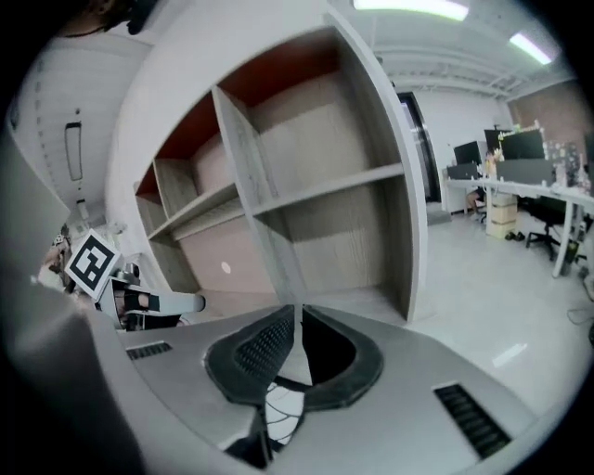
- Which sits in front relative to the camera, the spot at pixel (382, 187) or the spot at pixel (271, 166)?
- The spot at pixel (382, 187)
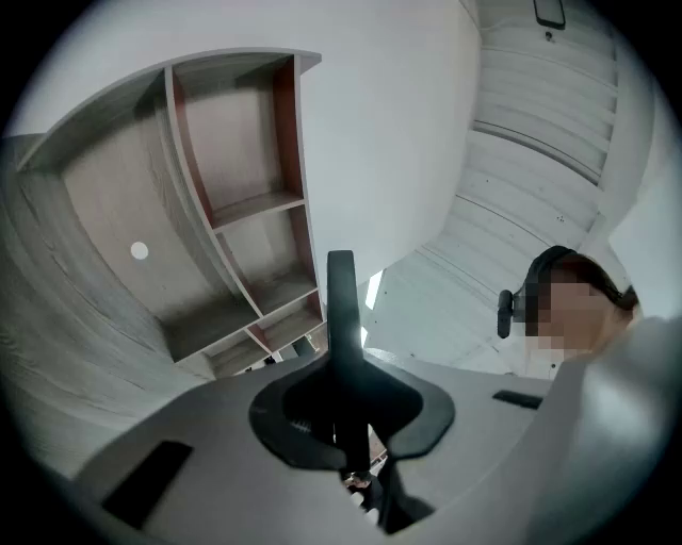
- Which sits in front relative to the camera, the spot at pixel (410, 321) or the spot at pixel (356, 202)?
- The spot at pixel (356, 202)
